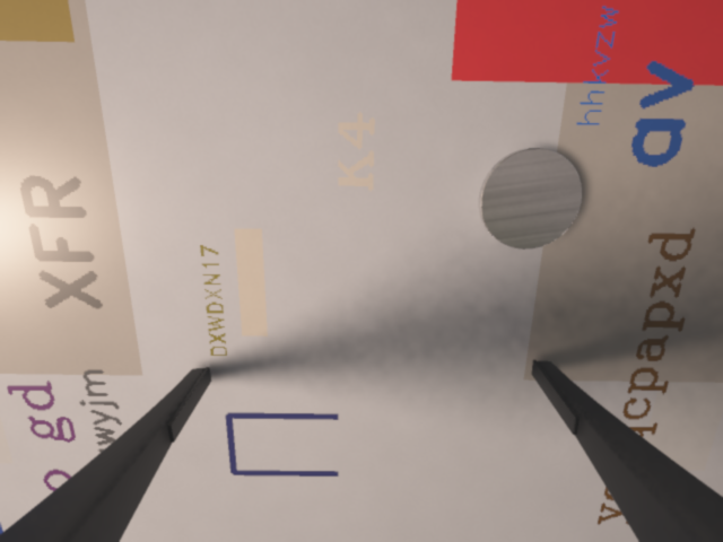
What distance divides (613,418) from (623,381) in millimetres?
34

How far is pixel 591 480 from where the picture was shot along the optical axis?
0.392 feet

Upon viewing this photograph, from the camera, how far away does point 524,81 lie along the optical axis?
0.292 ft

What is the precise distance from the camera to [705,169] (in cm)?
9.4

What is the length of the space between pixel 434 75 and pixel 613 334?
0.241ft

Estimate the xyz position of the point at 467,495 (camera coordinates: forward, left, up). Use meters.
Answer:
(0.121, -0.029, -0.061)

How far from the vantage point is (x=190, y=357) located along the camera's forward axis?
10.8cm

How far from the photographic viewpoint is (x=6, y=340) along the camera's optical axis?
10.6cm

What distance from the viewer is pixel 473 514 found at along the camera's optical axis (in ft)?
0.40

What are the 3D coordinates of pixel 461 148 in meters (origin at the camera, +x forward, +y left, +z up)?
(0.093, -0.021, 0.026)

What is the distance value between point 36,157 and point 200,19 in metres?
0.04

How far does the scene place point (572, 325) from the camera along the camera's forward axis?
10.5cm

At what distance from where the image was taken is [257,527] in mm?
124
